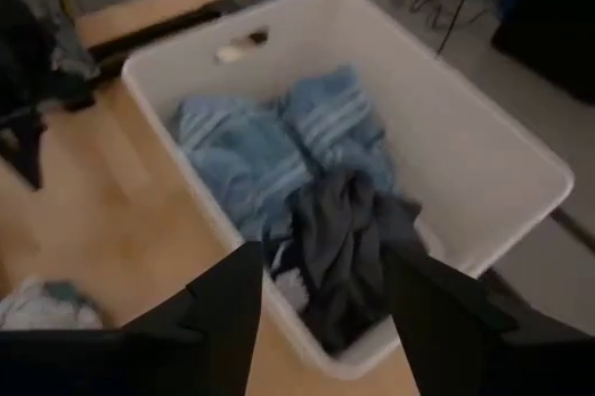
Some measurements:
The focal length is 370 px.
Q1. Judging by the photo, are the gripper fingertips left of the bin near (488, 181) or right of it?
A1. Left.

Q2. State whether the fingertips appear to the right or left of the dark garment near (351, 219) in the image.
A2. Left.

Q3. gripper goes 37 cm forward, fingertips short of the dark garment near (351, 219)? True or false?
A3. False.

